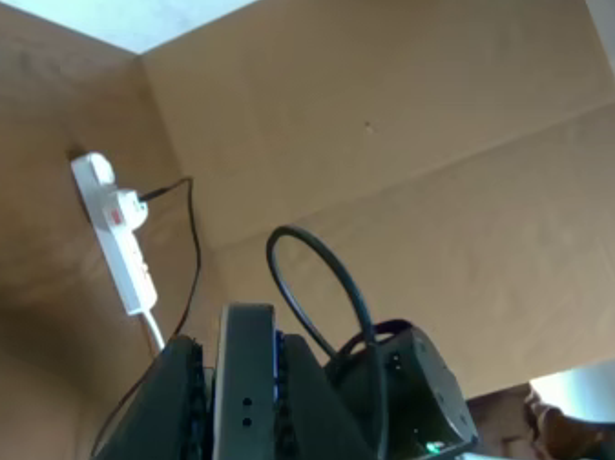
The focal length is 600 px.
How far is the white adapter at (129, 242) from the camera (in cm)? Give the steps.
Real size ≈ 20.7 cm
Opposite edges: (94, 153), (154, 304)
Apparent size = √((154 - 94)² + (304 - 153)²) = 162 px
Depth = focal length × real size / apparent size = 600 × 20.7 / 162 = 76.7 cm
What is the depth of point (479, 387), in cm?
102.6
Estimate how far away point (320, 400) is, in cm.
7.1
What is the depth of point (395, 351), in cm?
28.1
